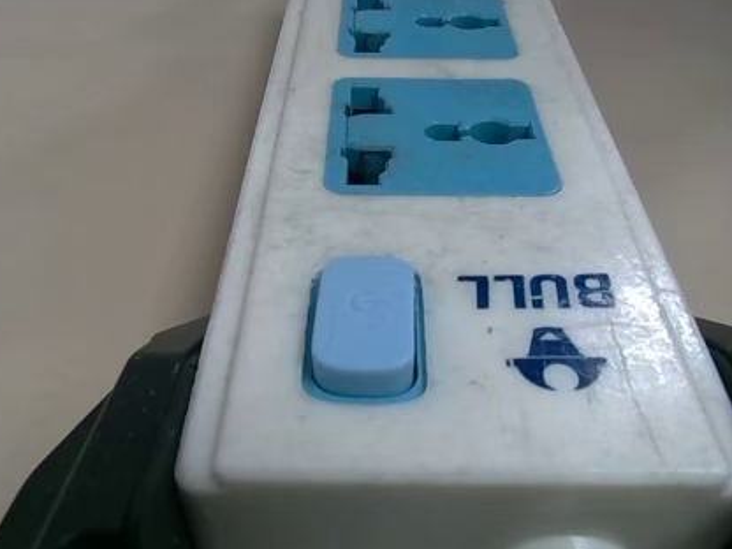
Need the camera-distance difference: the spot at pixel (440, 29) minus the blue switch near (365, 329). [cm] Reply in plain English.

6.1cm farther.

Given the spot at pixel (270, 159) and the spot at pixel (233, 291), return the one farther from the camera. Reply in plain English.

Probably the spot at pixel (270, 159).

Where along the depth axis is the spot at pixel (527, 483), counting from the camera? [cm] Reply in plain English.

I'd estimate 6.3cm.

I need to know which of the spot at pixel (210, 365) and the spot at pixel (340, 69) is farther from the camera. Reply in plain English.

The spot at pixel (340, 69) sits farther back.

